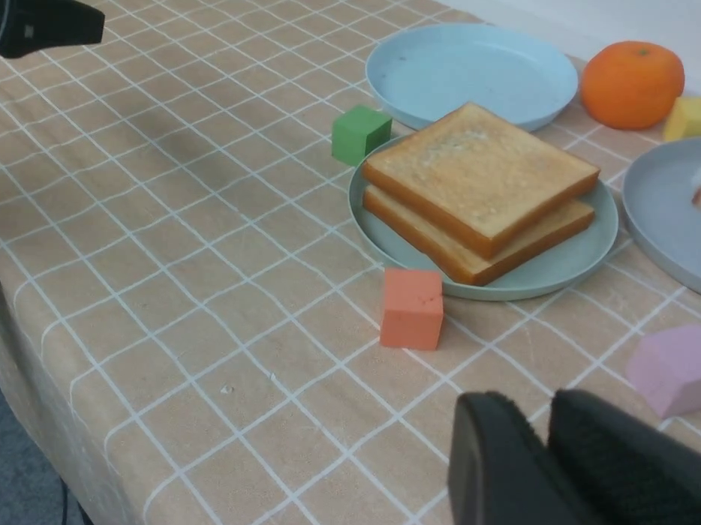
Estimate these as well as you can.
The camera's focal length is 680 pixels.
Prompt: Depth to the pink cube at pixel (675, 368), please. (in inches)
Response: 14.4 in

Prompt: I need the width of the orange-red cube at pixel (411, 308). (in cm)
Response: 3.5 cm

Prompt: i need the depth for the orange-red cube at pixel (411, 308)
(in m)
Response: 0.404 m

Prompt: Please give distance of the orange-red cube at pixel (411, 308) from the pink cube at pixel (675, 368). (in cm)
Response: 14.0 cm

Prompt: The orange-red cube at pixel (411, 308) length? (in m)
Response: 0.049 m

